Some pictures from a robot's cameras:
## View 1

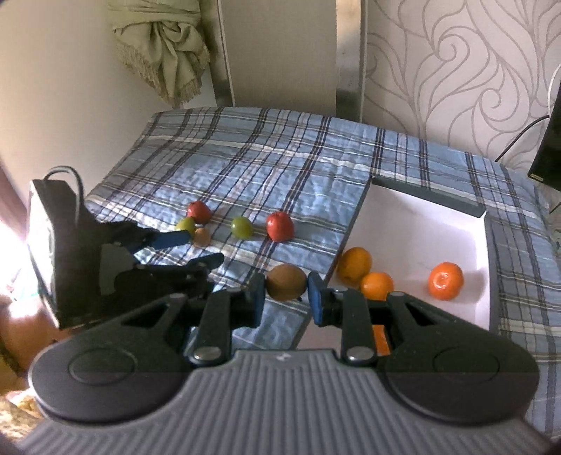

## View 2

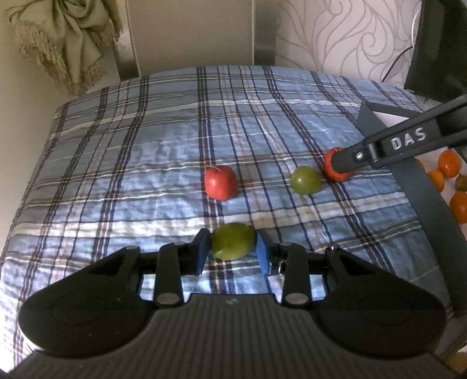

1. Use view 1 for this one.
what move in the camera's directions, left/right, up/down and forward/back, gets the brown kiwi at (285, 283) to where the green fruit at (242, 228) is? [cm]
left: 5.0 centimetres, then up: 2.0 centimetres, then forward: 17.1 centimetres
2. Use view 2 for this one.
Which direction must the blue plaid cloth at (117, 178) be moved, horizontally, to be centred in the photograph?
right
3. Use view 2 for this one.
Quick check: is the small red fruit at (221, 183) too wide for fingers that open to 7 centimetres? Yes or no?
no
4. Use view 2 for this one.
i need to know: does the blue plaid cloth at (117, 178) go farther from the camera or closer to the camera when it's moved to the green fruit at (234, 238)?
closer
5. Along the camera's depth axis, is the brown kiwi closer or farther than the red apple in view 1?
closer
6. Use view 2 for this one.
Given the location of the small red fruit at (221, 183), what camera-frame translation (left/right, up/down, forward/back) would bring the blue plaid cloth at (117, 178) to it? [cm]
right: 12.0 centimetres, then down: 0.6 centimetres, then back: 3.8 centimetres
